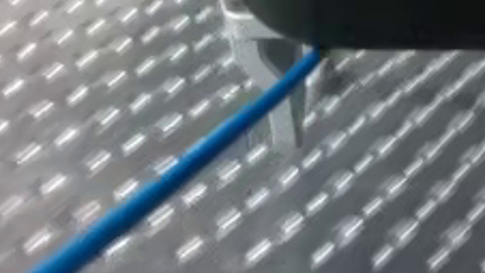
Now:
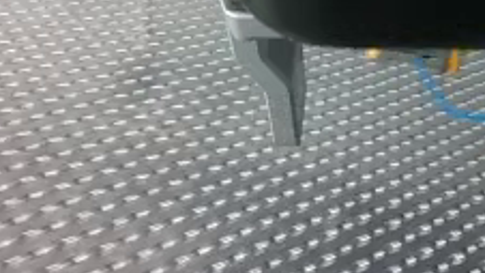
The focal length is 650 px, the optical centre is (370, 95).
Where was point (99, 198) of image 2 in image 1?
out of view
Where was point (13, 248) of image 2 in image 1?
out of view
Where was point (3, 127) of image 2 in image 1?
out of view
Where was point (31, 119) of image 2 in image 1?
out of view
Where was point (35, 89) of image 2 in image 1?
out of view
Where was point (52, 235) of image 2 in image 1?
out of view
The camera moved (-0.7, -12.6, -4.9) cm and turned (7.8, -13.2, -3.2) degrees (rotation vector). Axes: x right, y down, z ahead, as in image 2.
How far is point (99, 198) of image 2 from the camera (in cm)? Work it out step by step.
Same point in image 1: out of view, so can't triangulate
Depth ≈ 38.4 cm
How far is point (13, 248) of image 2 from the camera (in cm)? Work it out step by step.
Same point in image 1: out of view, so can't triangulate
Depth ≈ 34.3 cm
